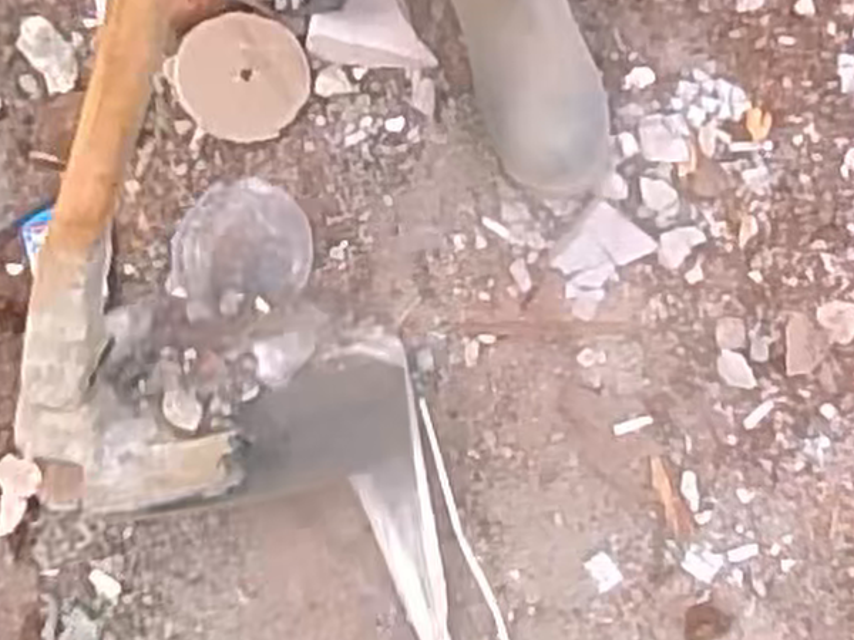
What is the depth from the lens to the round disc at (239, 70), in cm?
92.2
